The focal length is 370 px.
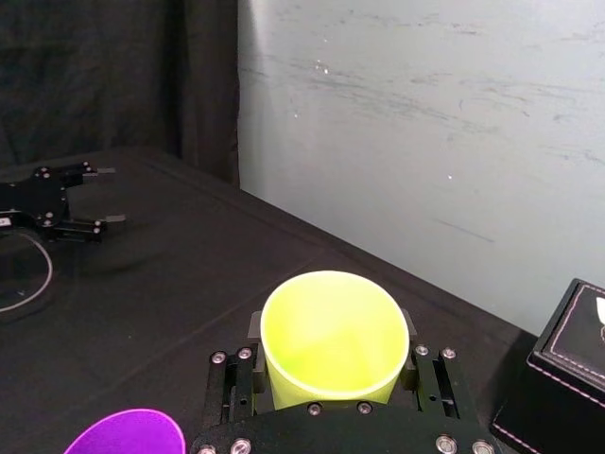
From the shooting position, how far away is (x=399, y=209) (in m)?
0.77

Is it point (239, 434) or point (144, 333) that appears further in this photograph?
point (144, 333)

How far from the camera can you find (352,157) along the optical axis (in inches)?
32.10

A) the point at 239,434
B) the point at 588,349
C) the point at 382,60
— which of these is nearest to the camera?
the point at 239,434

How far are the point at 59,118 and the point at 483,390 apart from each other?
0.84 metres

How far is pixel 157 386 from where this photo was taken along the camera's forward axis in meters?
0.32

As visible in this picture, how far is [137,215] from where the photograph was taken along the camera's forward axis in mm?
577

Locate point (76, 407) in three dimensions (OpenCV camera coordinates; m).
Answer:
(-0.187, 0.142, 0.300)

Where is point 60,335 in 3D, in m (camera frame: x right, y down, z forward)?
(-0.241, 0.101, 0.363)

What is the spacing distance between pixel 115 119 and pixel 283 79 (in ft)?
1.26

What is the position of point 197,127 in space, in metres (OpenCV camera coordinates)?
(-0.269, -0.261, 0.917)

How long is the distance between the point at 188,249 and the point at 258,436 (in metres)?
0.42

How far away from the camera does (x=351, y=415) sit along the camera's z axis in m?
0.12

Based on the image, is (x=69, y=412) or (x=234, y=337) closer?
(x=69, y=412)

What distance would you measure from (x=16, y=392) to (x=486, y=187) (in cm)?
67.3

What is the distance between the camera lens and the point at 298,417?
0.12 meters

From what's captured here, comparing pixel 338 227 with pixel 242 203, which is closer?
pixel 242 203

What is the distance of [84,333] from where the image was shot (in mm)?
366

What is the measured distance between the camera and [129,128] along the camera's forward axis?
32.50 inches

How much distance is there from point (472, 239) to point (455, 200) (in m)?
0.08

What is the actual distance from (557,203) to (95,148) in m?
0.88

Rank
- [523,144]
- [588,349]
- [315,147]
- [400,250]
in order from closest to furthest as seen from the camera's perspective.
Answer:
[588,349] < [523,144] < [400,250] < [315,147]

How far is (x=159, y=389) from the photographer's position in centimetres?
31.9
